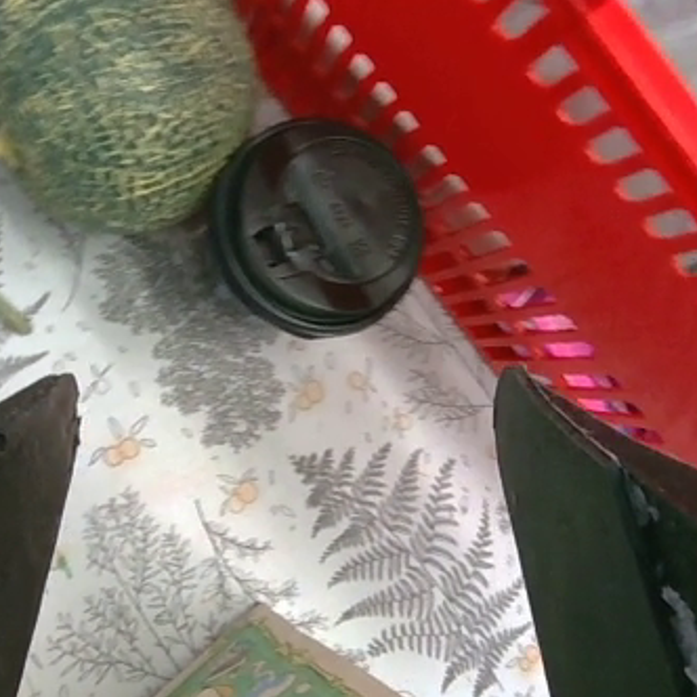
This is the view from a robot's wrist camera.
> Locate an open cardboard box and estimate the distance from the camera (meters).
This image doesn't seem to have an open cardboard box in it.
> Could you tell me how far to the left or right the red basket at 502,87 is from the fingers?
right by 0.07 m
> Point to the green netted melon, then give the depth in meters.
112,82, 0.29 m
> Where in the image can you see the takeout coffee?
315,225
